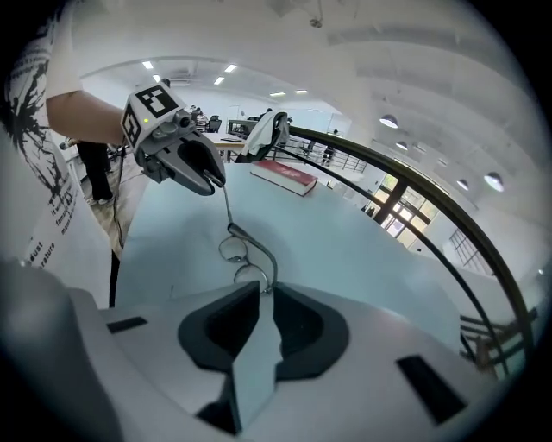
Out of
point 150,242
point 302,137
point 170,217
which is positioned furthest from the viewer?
point 302,137

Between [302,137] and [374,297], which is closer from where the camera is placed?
[374,297]

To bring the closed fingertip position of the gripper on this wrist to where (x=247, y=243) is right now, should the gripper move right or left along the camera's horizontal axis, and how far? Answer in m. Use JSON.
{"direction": "left", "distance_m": 0.040}

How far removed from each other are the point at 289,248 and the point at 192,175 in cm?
23.1

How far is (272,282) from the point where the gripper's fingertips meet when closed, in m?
0.12

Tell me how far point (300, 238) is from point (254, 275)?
15.1cm

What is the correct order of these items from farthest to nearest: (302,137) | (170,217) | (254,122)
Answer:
(254,122) → (302,137) → (170,217)

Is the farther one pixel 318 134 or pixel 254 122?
pixel 254 122

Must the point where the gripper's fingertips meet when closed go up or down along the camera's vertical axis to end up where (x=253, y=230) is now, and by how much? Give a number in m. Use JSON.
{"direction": "up", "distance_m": 0.029}

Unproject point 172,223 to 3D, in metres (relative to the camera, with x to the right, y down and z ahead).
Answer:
(-0.225, 0.007, 0.260)

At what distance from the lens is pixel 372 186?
16.658ft

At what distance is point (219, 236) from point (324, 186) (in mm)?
596

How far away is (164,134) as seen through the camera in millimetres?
137

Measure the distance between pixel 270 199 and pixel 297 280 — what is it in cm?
27.7

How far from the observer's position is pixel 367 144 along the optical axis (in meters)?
4.26

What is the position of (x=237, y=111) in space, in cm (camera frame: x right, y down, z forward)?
(-123.7, -411.4, 402.2)

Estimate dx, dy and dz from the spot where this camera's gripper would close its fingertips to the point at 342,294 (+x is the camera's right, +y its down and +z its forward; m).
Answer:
(0.148, 0.092, 0.106)

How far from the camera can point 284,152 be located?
1.20 m

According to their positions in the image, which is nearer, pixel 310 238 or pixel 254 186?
pixel 310 238

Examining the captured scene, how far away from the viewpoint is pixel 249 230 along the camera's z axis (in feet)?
0.98

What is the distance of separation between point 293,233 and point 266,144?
0.78 meters

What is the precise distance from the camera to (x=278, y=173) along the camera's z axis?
0.52 meters

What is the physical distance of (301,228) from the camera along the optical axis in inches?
13.58

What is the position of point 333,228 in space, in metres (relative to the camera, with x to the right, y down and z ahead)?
(0.194, 0.026, 0.376)

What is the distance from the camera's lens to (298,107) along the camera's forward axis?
429.6 cm

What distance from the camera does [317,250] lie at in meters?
0.29

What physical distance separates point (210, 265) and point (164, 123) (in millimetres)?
246
